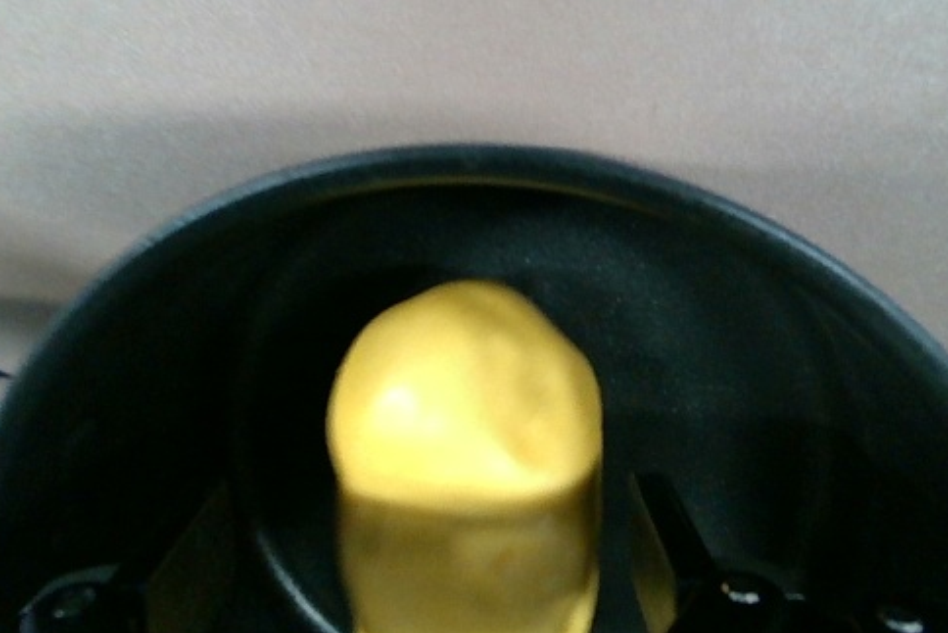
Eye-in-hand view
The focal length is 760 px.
Measure the sideways offset of the potato from the jaws.
right by 0.008 meters

How much should the hand move up or down, in its own frame, to line up with the potato?
up by 0.020 meters

What distance is the potato from the camera at?
around 0.133 meters

